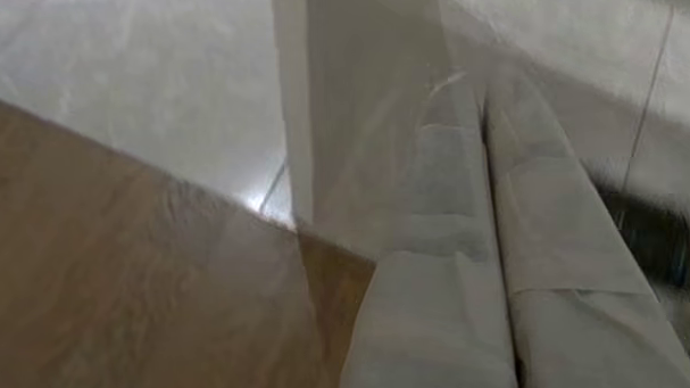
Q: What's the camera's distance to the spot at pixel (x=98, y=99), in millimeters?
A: Roughly 1518 millimeters from the viewpoint.
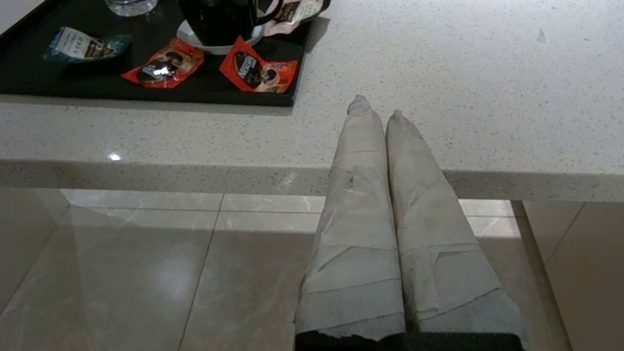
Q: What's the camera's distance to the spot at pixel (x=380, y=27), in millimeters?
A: Roughly 510 millimeters from the viewpoint.
